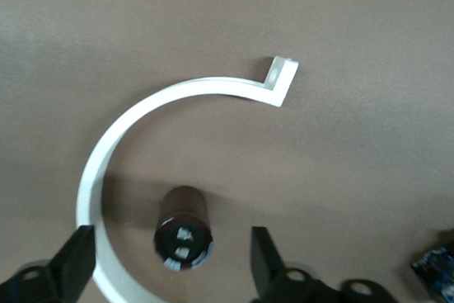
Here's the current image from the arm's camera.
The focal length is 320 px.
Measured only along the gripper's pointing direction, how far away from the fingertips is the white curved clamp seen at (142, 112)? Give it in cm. 0.8cm.
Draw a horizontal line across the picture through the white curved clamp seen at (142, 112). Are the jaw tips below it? Yes.
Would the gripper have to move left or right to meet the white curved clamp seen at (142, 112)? Left.
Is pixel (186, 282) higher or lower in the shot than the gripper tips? Lower.
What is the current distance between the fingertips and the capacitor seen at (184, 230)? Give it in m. 0.019m.
